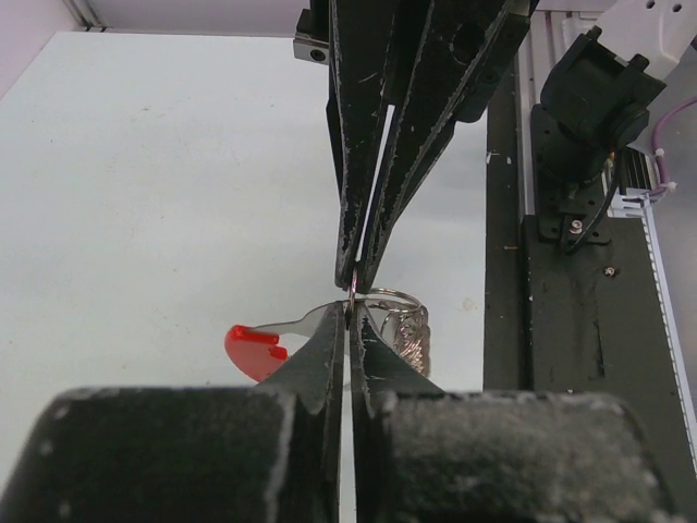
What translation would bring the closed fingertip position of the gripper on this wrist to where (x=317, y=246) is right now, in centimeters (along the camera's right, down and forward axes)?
(-3.5, -3.7, 30.8)

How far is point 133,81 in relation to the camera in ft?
2.04

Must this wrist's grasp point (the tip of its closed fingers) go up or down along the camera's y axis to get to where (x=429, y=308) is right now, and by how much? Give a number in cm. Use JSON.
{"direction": "down", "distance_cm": 2.5}

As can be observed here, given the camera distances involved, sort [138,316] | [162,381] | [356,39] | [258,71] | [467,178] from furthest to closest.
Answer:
[258,71] > [467,178] > [138,316] > [162,381] > [356,39]

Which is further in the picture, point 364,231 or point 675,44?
point 675,44

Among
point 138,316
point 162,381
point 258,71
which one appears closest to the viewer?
point 162,381

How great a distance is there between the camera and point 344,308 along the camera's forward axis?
0.14 metres

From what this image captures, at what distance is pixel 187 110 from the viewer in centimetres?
58.2

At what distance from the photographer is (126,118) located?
583 mm

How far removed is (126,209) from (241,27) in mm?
408

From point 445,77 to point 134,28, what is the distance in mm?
842

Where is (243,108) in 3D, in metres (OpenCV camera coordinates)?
(-0.148, -0.212, 0.576)

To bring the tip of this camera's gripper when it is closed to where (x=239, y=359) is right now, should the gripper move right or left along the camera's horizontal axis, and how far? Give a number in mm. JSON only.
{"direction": "left", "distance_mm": 47}

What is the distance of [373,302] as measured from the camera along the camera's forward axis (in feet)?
0.51

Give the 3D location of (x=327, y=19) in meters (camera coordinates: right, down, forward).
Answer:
(-0.009, -0.091, 0.156)

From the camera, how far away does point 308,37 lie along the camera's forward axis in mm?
162

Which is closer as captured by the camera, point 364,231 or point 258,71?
point 364,231

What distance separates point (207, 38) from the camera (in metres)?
0.66

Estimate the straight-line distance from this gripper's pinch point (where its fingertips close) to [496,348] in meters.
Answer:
0.29

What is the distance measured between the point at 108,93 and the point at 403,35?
64.8cm

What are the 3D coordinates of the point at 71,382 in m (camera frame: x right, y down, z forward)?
(-0.267, 0.112, 0.400)

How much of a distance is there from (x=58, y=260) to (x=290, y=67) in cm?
39.6

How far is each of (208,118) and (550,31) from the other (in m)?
0.51

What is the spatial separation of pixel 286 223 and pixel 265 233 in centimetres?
2.6

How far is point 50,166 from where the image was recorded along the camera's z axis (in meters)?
0.55

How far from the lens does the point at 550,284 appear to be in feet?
1.36

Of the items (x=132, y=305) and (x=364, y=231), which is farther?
(x=132, y=305)
